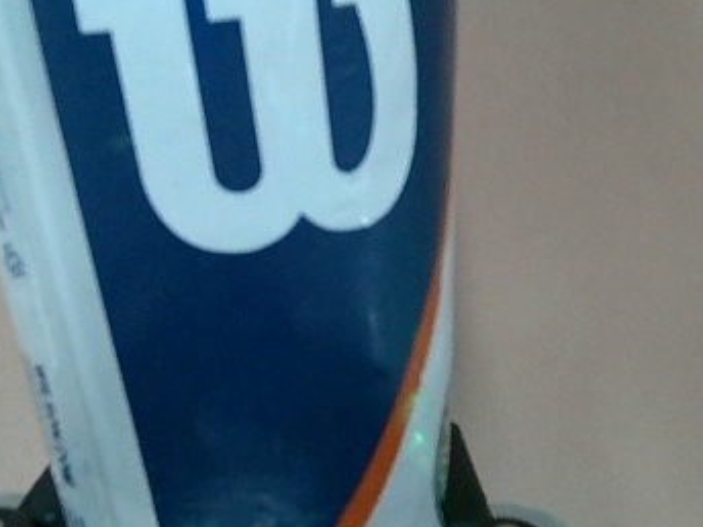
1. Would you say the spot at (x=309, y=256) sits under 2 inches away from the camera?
No.
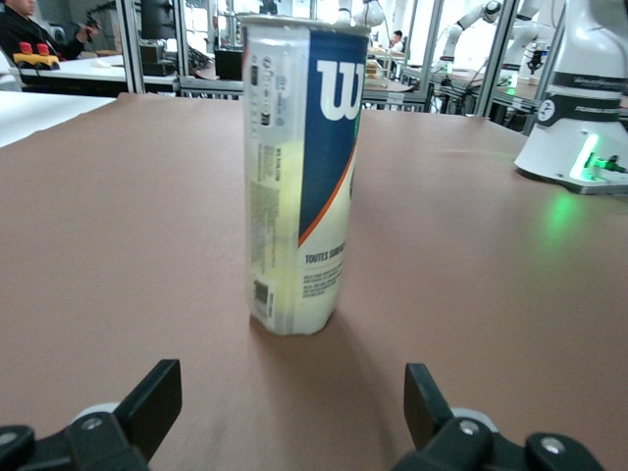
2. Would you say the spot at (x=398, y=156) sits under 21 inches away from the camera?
No.
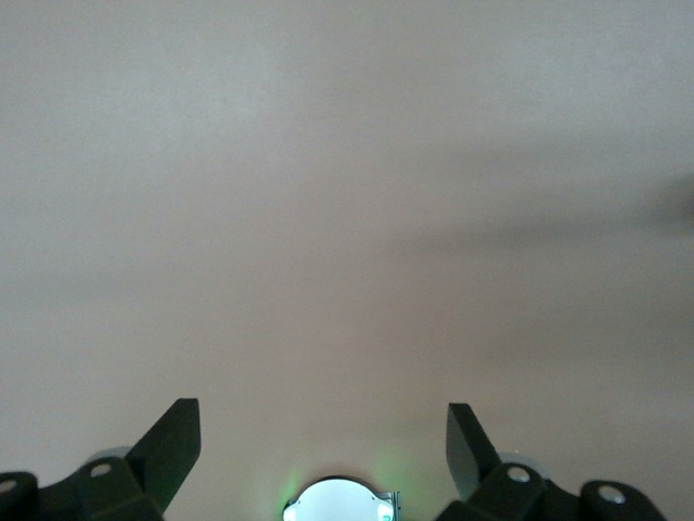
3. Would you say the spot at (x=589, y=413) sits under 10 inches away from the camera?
No.
